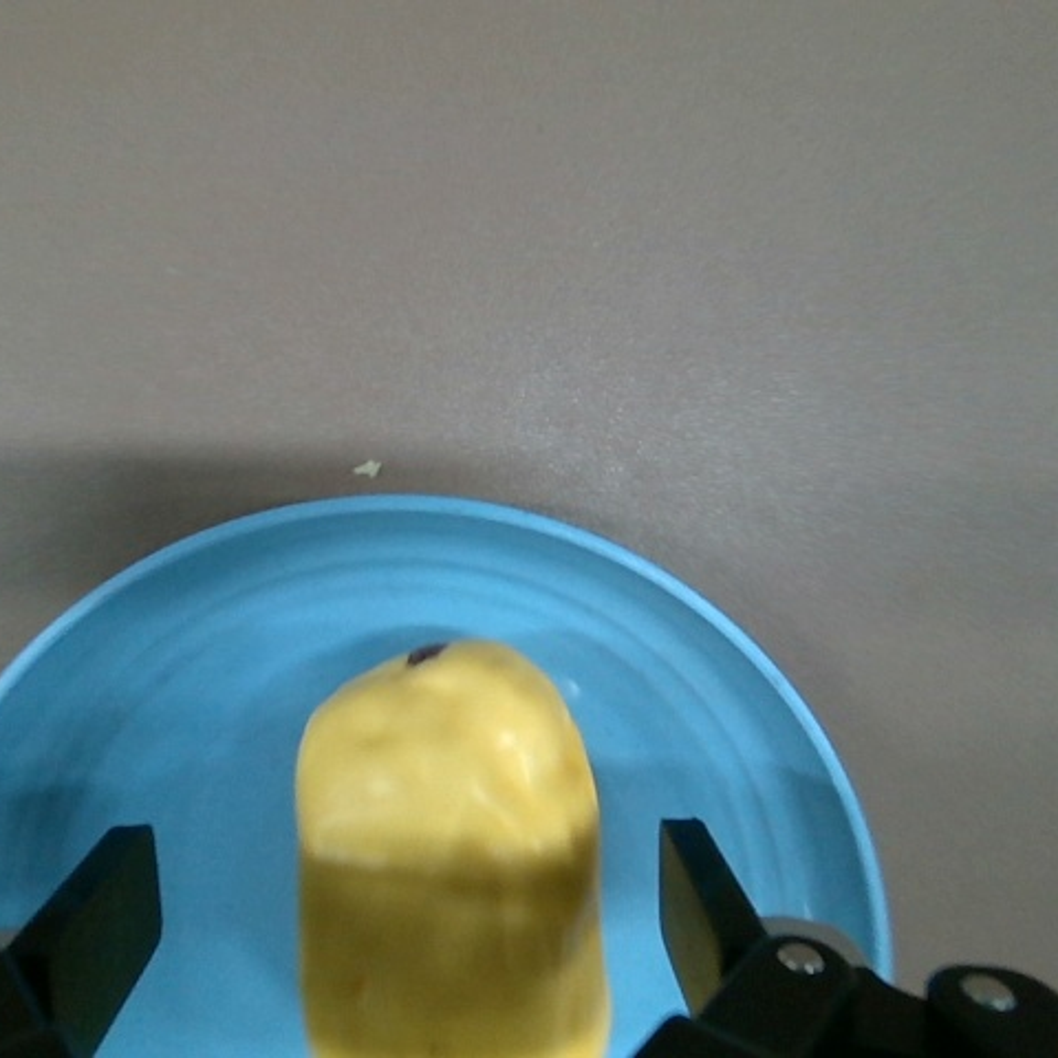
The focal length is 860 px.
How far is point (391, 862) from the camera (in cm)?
14.9
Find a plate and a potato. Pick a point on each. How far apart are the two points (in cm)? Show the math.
Plate: at (155, 706), depth: about 17.8 cm
Potato: at (448, 862), depth: about 14.8 cm
Difference in the image plane: about 6.6 cm
Depth difference = 17.8 - 14.8 = 3.0 cm
Straight-line distance = sqrt(difference in the image plane^2 + depth difference^2) = sqrt(6.6^2 + 3.0^2) = 7.2 cm
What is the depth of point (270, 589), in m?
0.177
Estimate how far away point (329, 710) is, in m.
0.164
